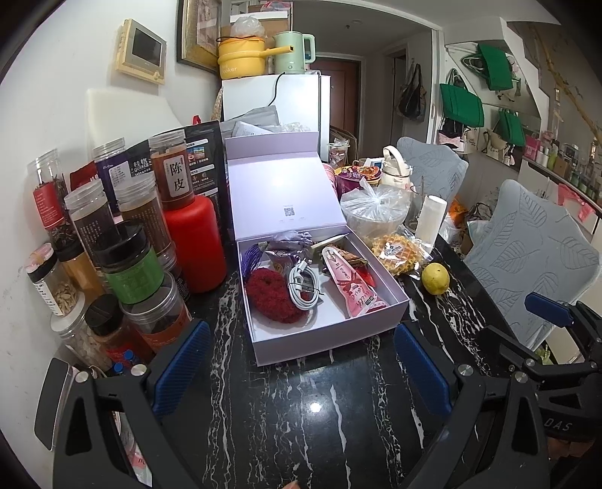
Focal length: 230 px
Could you estimate how far the spot at pixel (230, 343) is from the camera? Answer in a sentence.

That's 30.7 centimeters.

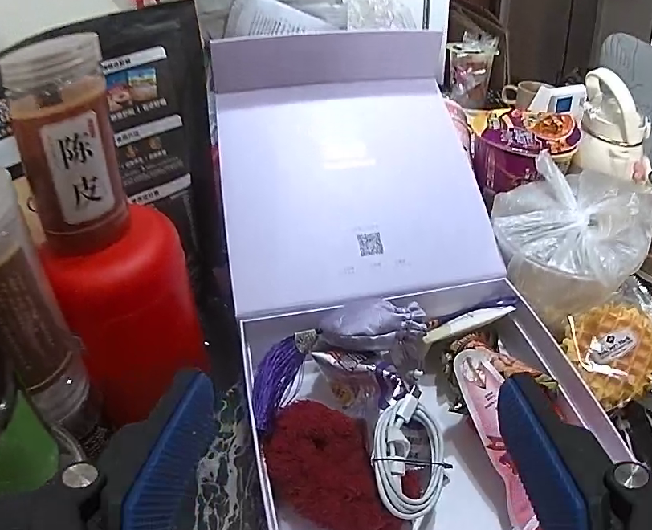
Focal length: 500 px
Could you estimate how far the spot at pixel (478, 164) is from the camera? Answer in a sentence.

That's 55.1 centimeters.

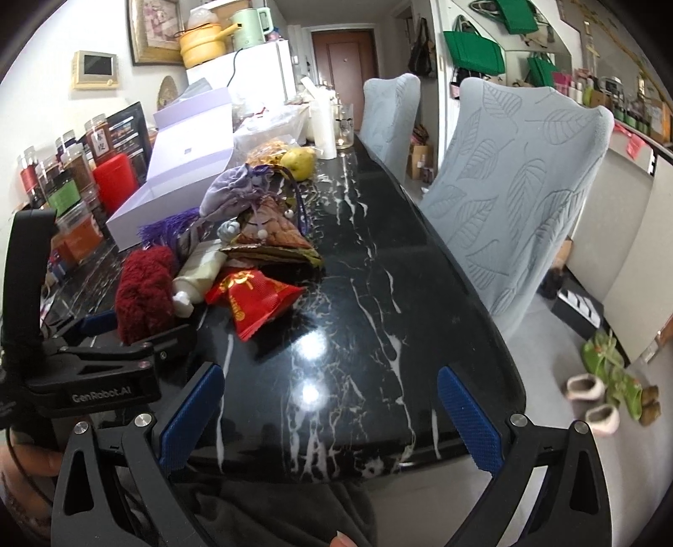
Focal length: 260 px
Could you estimate how far the spot at pixel (179, 208) is from the camera? Answer in a sentence.

That's 32.7 centimeters.

